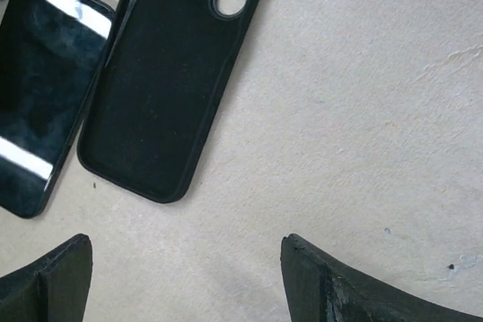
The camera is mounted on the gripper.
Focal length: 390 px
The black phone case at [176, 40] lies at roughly 9 inches from the camera.
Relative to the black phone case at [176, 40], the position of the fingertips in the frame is lower.
